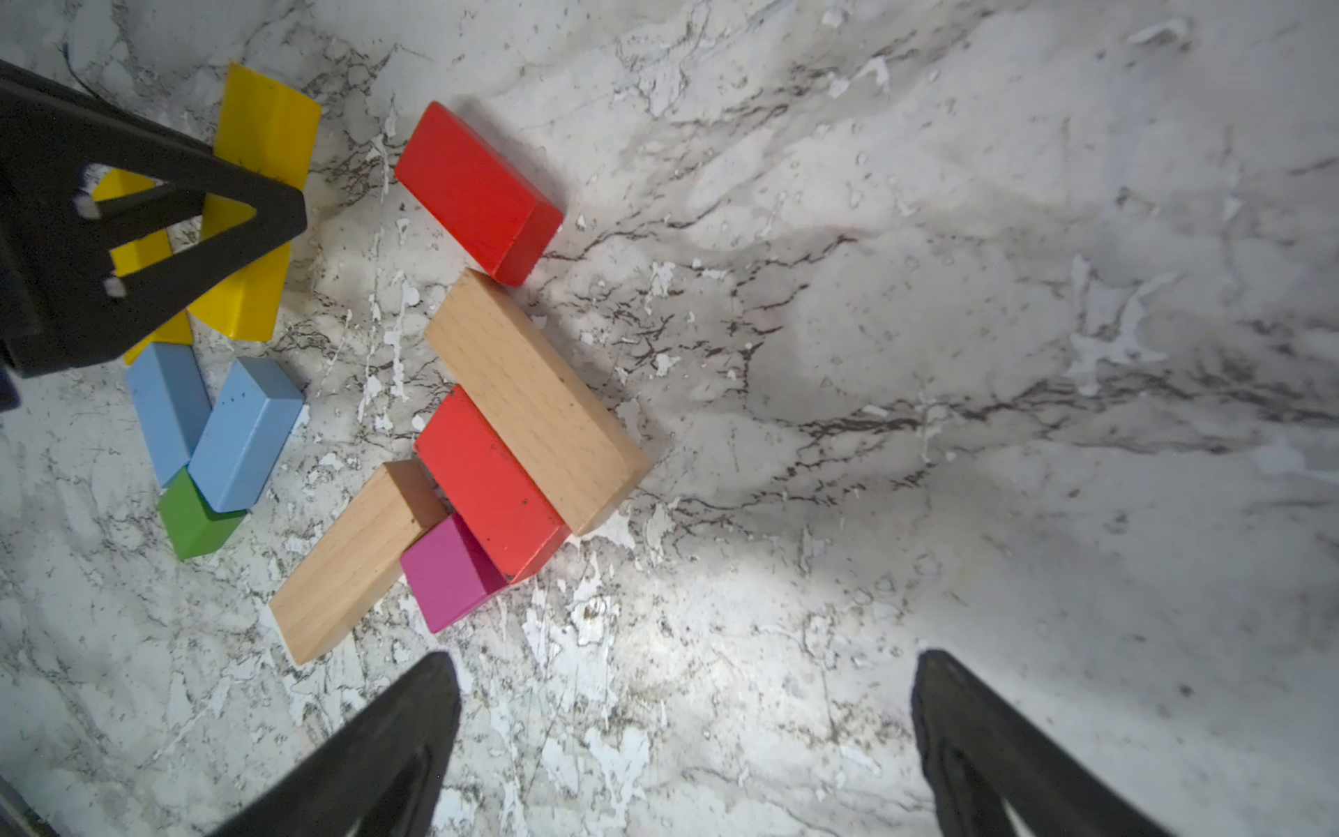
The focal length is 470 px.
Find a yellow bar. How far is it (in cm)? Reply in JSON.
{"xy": [267, 117], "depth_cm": 15.8}
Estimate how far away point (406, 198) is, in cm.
18.9
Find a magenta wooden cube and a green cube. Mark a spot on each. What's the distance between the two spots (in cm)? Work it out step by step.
Magenta wooden cube: at (453, 577), depth ~ 16.3 cm
Green cube: at (197, 527), depth ~ 21.5 cm
Offset across the image ~ 14.2 cm
Depth offset = 21.5 - 16.3 = 5.2 cm
Total distance = sqrt(offset across the image**2 + depth offset**2) = sqrt(14.2**2 + 5.2**2) = 15.1 cm
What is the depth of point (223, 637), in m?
0.232
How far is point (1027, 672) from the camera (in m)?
0.119
